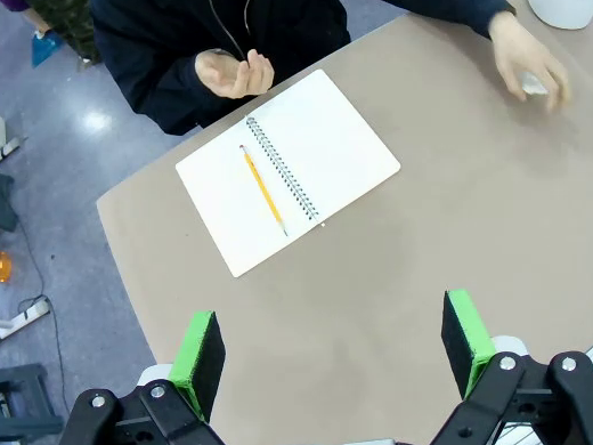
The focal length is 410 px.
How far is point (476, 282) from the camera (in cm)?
50.2
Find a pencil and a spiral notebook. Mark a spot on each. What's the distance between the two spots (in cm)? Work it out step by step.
Pencil: pixel (273, 207), depth ≈ 58.7 cm
Spiral notebook: pixel (318, 155), depth ≈ 59.8 cm
Gap in the image plane ≈ 9.9 cm
Depth gap = 59.8 − 58.7 = 1.1 cm
Distance = √(gap in the image plane² + depth gap²) = √(9.9² + 1.1²) = 10.0 cm
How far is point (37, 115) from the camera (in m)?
1.941
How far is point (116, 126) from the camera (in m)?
1.787
